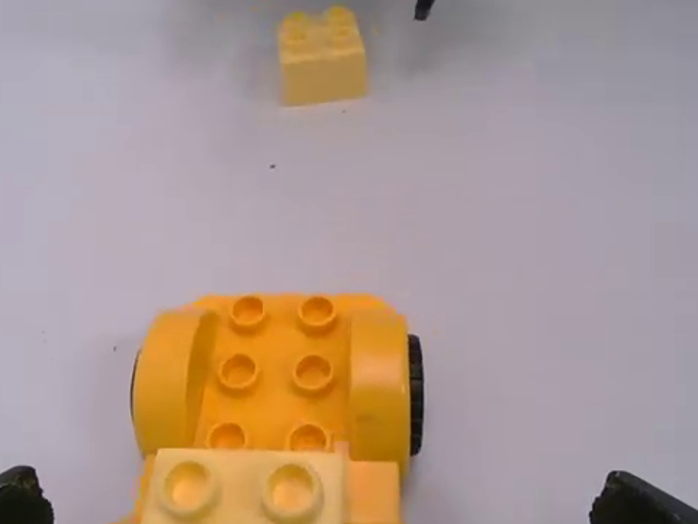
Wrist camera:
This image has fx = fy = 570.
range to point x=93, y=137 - 21.5 cm
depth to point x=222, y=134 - 21.4 cm
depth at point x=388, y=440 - 10.8 cm
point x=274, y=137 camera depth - 21.1 cm
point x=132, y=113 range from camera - 22.5 cm
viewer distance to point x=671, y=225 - 17.6 cm
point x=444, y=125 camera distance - 21.2 cm
